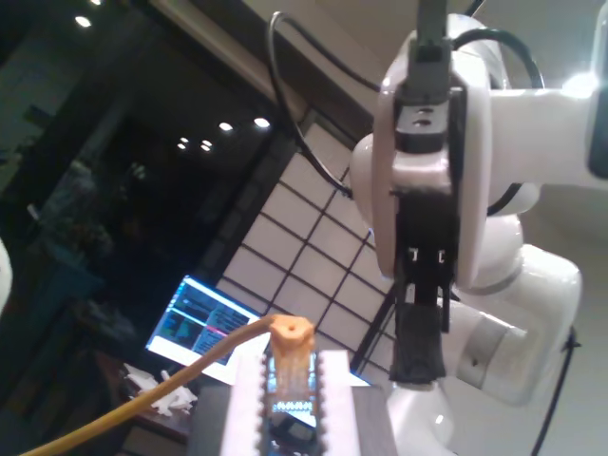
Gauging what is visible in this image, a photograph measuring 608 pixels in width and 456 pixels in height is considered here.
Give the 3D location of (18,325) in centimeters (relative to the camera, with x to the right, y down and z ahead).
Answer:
(-112.2, 36.4, 228.9)

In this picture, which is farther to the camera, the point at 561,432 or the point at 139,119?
the point at 561,432

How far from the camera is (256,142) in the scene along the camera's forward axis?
2.677 m

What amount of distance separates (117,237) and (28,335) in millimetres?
510

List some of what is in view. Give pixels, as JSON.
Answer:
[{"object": "yellow boot", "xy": [290, 333]}]

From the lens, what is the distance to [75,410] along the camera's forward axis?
206.1 cm

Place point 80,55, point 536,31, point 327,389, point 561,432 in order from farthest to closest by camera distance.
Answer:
point 561,432
point 80,55
point 536,31
point 327,389

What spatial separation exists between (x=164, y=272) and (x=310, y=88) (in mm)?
1038

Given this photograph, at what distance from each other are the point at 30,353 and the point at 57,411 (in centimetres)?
29.0

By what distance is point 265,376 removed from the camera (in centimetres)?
13.1

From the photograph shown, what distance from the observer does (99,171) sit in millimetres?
2436

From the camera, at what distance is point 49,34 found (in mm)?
2368

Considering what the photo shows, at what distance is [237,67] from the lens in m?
2.566

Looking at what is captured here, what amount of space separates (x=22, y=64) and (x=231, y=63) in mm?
836

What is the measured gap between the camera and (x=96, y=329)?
238.7cm

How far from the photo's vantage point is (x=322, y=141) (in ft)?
8.903

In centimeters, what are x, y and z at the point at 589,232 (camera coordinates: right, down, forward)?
(152.7, -0.1, 314.0)

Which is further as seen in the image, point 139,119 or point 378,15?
point 139,119
